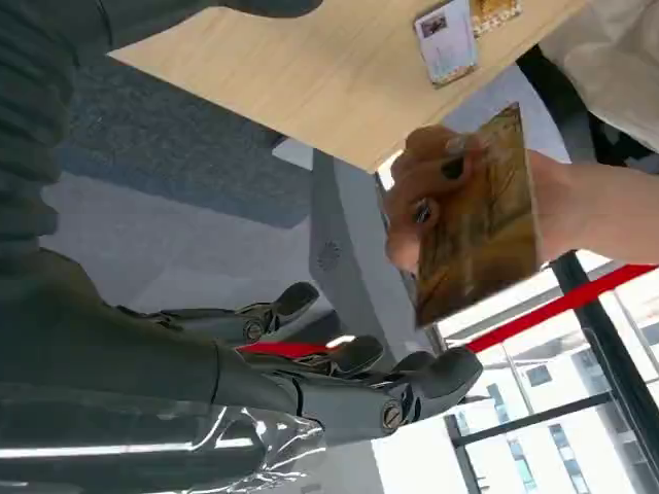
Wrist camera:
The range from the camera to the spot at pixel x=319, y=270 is 1.4m.
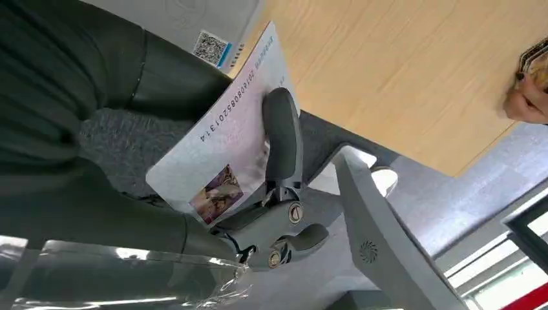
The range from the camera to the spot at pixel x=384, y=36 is 0.3m.
